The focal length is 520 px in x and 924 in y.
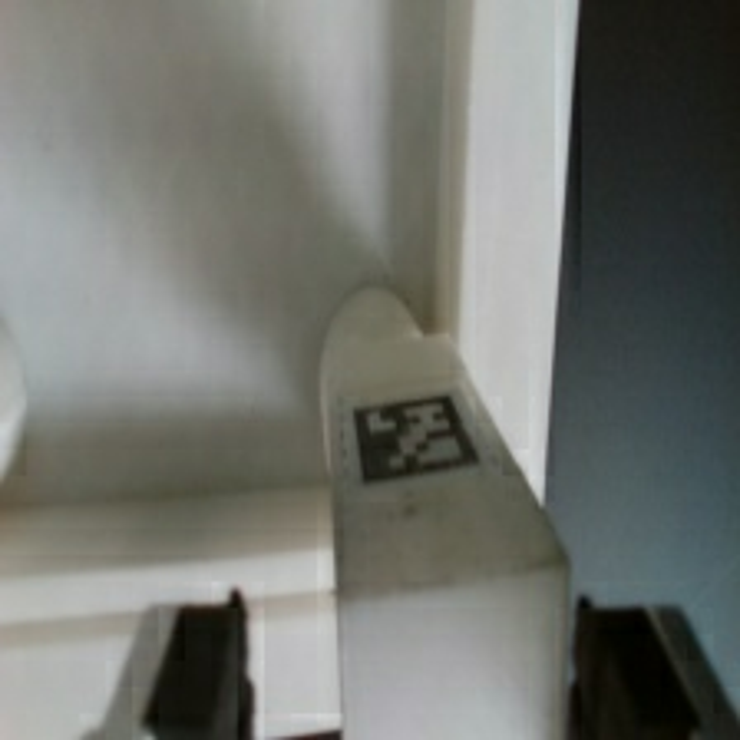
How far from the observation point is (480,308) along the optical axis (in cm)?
13.4

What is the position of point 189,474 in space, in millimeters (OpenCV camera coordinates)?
(-55, 18, 155)

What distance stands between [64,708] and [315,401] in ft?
0.26

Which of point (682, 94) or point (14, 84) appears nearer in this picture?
point (14, 84)

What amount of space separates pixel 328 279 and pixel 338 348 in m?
0.02

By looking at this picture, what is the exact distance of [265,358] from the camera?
6.05 inches

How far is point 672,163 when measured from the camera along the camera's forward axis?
0.555ft

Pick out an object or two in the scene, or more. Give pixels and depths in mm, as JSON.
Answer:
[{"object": "large white plate", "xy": [199, 298], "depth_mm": 148}, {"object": "white leg", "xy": [414, 497], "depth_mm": 80}]

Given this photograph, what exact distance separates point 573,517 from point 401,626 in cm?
13.3

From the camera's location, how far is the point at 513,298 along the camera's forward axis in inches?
5.33

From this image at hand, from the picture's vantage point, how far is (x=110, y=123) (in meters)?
0.14

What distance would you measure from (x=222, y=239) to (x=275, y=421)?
0.110 feet

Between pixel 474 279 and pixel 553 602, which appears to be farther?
pixel 474 279

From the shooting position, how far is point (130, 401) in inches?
5.87

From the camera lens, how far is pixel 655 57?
0.16 metres

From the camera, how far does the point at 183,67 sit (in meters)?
0.14

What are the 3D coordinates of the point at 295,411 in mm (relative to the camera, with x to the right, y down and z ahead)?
(-24, 8, 157)

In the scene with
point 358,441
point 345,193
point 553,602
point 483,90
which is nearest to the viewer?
point 553,602
